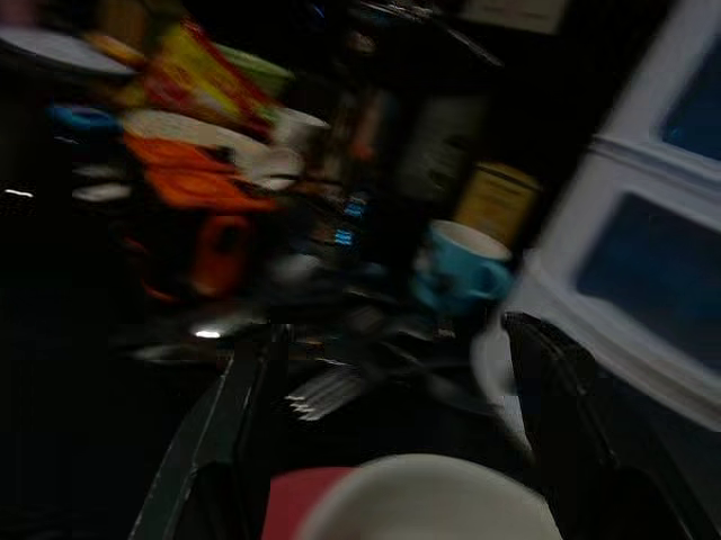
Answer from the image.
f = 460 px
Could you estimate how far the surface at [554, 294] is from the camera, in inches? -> 12.7 in from the camera.
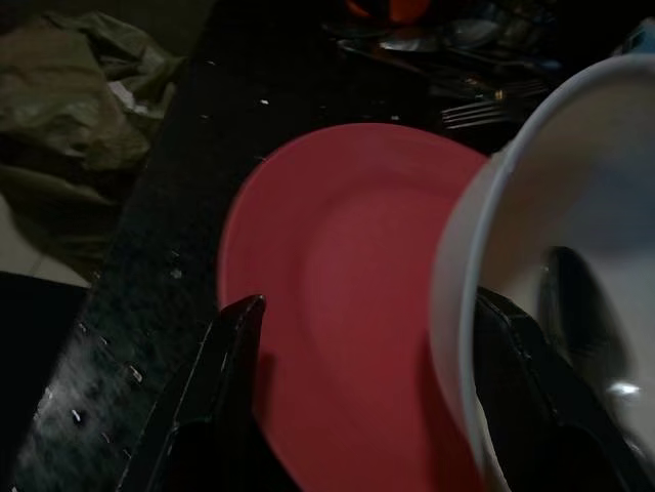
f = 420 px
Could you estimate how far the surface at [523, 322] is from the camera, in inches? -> 3.3 in from the camera.
